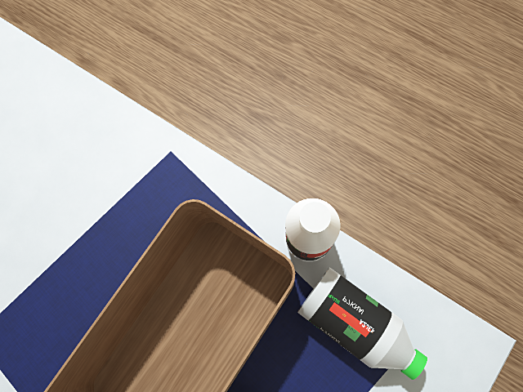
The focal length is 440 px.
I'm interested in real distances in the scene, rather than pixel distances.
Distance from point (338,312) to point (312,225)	12 cm
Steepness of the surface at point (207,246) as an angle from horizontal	0°
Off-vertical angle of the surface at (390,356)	51°
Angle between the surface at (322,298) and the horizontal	7°
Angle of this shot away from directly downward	15°
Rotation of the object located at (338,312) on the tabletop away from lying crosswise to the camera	37°
